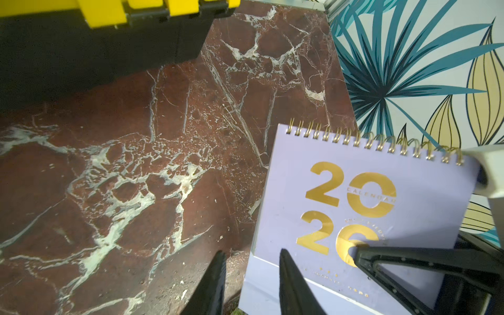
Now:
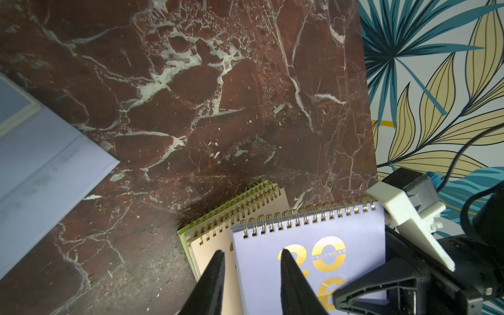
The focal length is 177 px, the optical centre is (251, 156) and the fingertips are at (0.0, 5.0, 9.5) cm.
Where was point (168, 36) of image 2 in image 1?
[112, 189]
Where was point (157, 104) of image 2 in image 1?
[105, 270]
